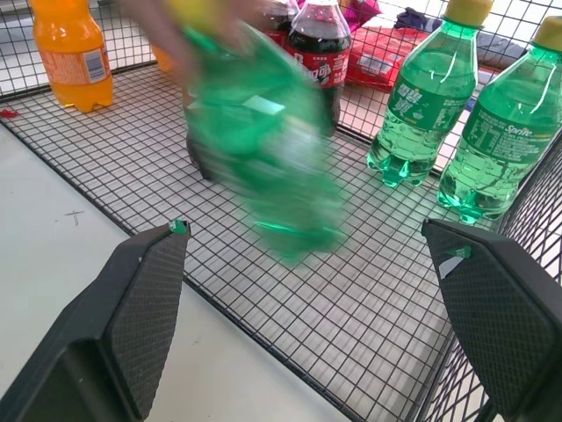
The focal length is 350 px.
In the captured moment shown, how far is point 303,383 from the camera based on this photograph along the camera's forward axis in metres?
0.20

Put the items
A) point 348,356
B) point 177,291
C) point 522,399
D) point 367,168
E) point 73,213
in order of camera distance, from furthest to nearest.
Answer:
1. point 367,168
2. point 73,213
3. point 348,356
4. point 177,291
5. point 522,399

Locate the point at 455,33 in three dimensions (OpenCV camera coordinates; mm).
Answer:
(133, -131, 254)

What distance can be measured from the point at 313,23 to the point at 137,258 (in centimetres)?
30.3

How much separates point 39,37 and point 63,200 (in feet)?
0.58

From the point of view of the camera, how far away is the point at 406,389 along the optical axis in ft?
0.67

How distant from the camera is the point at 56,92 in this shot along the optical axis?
37.6 cm

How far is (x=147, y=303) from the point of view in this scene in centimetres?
7.0

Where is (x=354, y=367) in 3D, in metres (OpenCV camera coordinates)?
(0.048, 0.097, 0.212)

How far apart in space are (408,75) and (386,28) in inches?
13.11

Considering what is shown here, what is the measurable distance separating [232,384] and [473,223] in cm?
25.8

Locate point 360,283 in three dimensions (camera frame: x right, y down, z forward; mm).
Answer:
(63, 55, 260)

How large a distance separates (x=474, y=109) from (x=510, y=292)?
256 mm

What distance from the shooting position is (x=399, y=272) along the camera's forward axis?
0.27 meters

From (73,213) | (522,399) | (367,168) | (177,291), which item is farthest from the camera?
(367,168)

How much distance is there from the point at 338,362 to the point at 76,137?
13.17 inches

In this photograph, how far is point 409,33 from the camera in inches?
21.75

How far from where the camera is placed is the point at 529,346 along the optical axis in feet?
0.20

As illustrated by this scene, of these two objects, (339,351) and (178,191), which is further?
(178,191)

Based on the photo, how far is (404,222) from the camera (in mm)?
315

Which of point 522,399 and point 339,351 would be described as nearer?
point 522,399

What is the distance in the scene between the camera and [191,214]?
292mm

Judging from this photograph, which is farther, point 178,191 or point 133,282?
point 178,191
